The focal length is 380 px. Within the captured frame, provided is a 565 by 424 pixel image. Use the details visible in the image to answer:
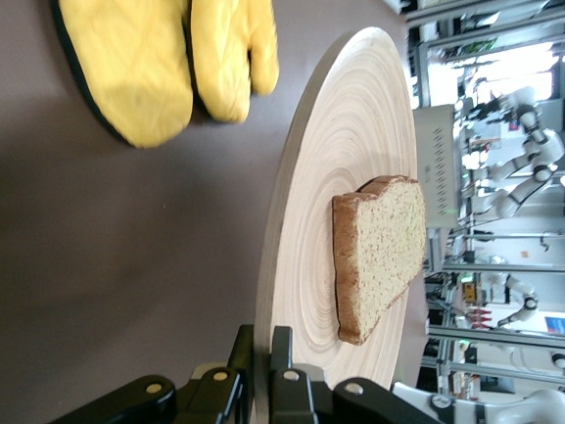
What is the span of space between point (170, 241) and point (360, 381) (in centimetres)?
21.0

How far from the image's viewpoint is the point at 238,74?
33.6 centimetres

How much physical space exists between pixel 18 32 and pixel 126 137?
0.074m

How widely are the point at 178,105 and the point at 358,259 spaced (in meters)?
0.169

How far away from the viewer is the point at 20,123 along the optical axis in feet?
0.652

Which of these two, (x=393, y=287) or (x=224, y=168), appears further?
(x=224, y=168)

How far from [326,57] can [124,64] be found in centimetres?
13.4

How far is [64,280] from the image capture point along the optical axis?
21.5cm

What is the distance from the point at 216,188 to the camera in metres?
0.342

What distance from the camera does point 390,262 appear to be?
296 millimetres

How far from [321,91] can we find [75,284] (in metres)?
0.177

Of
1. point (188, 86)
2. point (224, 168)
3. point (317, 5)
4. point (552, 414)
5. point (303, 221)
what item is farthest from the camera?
point (552, 414)

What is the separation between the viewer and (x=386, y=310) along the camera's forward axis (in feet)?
1.054

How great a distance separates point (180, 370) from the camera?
11.43 inches

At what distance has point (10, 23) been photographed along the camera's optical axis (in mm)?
197

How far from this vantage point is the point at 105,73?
22.7 centimetres

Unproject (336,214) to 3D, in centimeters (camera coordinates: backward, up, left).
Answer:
(-25.1, -0.2, -3.6)

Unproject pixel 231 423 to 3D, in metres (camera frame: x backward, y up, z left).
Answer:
(-0.103, -0.058, 0.014)

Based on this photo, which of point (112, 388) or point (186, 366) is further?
point (186, 366)

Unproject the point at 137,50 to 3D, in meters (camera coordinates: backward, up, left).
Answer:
(-0.247, 0.104, 0.094)

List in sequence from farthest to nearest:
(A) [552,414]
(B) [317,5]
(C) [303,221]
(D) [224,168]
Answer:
(A) [552,414] → (B) [317,5] → (D) [224,168] → (C) [303,221]

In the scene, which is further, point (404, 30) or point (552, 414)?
point (404, 30)

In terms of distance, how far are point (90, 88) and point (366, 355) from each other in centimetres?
27.2
